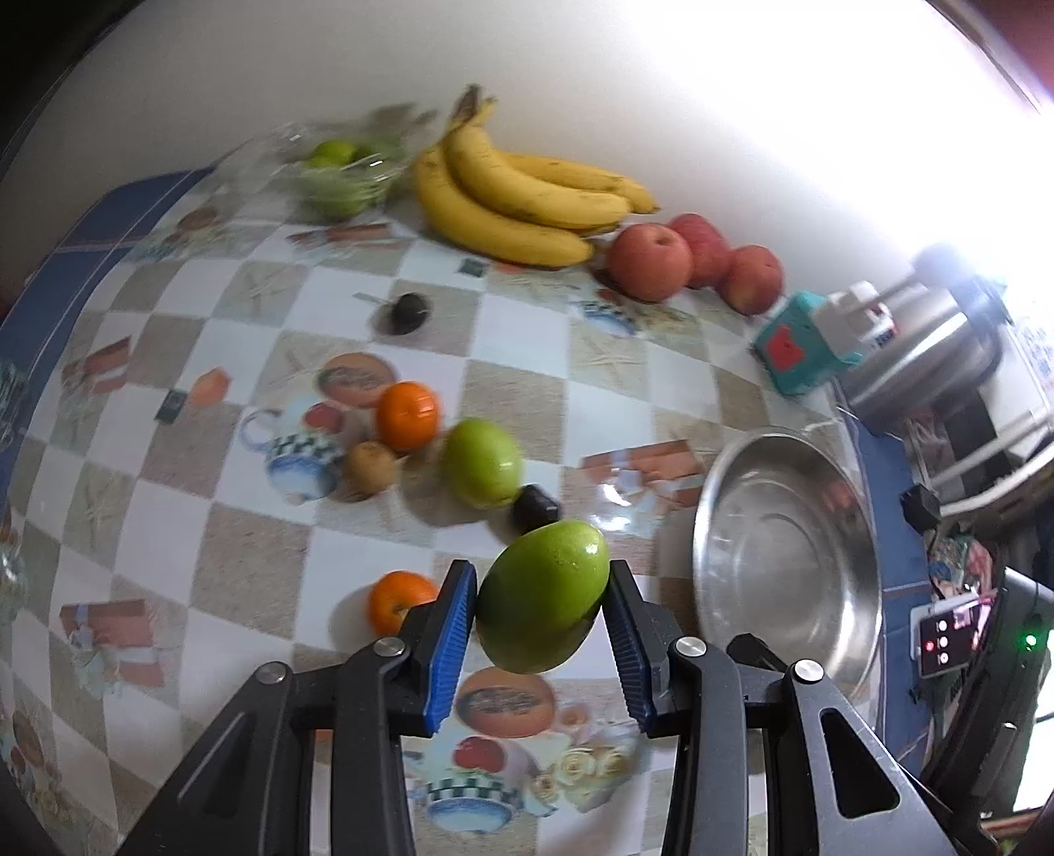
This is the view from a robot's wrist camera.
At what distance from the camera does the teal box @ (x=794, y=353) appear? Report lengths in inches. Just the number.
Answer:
12.2
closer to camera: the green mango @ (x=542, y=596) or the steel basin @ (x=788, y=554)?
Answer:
green mango
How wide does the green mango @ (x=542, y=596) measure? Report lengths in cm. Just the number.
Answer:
3.2
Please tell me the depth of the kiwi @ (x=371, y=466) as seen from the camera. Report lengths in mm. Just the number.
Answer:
185
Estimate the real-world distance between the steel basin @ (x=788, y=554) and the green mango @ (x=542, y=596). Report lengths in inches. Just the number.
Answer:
10.2
